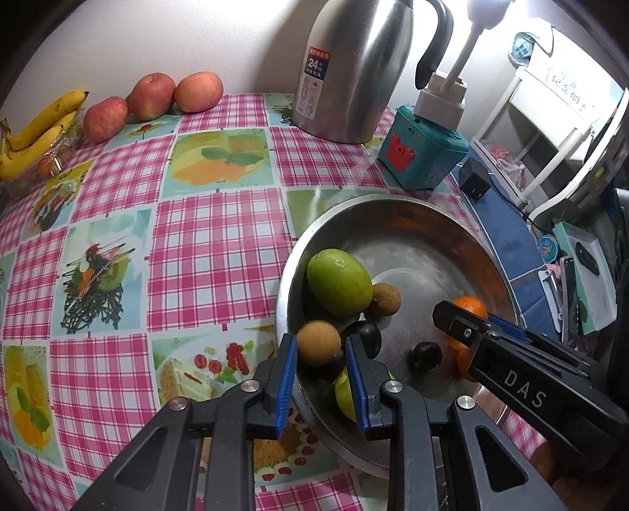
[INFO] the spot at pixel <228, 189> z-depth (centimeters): 20.9
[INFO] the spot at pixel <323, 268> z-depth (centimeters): 15.3
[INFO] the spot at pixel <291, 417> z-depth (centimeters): 14.2
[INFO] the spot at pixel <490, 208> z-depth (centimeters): 31.2
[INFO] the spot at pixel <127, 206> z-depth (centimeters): 17.7
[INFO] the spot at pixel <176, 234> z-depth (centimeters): 17.8
